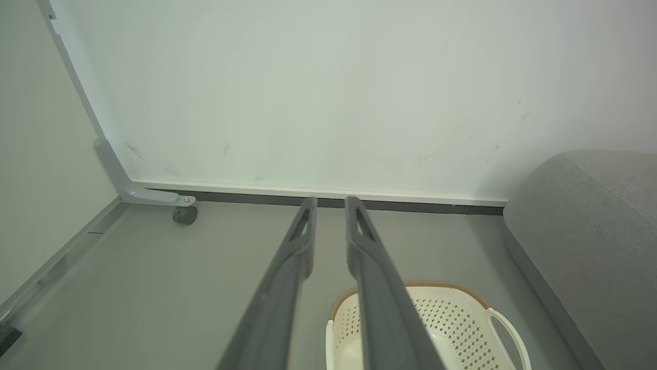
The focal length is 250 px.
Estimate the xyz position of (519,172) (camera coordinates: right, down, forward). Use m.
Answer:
(0.571, -0.069, 0.735)

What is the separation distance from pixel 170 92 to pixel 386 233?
69.4 cm

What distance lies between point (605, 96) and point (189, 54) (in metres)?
1.031

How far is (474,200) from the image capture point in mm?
789

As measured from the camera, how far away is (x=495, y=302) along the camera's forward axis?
1.963ft

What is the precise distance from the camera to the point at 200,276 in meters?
0.604

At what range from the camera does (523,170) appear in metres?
0.730

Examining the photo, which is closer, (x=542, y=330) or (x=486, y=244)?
(x=542, y=330)

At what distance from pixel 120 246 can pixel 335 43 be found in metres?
0.757

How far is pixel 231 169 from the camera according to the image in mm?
738

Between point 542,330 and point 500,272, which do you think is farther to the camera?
point 500,272

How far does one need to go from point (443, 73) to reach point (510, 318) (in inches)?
23.62

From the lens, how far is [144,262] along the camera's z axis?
620 millimetres

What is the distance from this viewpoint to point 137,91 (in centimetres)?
59.8

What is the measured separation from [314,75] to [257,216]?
0.441m

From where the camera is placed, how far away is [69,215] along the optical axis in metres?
0.553

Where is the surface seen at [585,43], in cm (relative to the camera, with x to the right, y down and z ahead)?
(57.9, -34.3, 52.3)

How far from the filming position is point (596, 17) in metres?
0.490

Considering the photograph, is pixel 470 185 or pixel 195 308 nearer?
pixel 195 308

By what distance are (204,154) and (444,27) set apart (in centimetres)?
68.0

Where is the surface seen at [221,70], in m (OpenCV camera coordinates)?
(-0.253, -0.293, 0.571)
